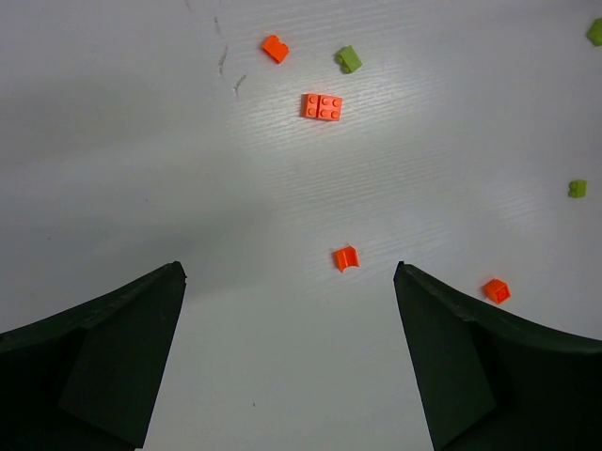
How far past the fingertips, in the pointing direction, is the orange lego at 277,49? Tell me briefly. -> 0.162 m along the approach axis.
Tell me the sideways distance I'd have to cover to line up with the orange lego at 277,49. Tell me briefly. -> Estimate: 0.010 m to the left.
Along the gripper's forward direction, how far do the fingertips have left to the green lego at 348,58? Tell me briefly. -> Still 0.171 m.
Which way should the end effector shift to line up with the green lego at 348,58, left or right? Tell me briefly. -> right
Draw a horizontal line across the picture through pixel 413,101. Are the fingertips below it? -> Yes.
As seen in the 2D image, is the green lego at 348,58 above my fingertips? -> Yes.
